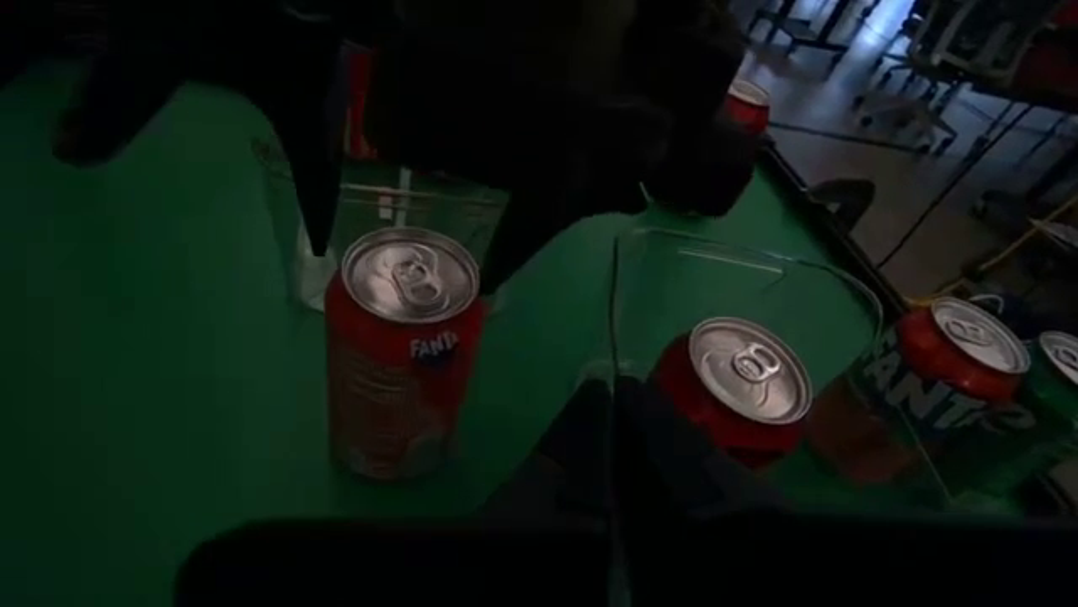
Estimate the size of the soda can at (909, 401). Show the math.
Real size: about 12.7 cm
Edges: (838, 469), (996, 320)
Size in pixels = sqrt((996 - 838)^2 + (469 - 320)^2) = 217 px
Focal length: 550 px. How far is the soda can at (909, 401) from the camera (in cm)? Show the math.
Distance = focal length * real size / size in pixels = 550 * 12.7 / 217 = 32.2 cm
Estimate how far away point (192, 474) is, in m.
0.264
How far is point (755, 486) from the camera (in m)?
0.064
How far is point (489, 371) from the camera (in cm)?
35.4
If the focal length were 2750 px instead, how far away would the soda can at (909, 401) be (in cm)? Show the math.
Distance = focal length * real size / size in pixels = 2750 * 12.7 / 217 = 160.9 cm
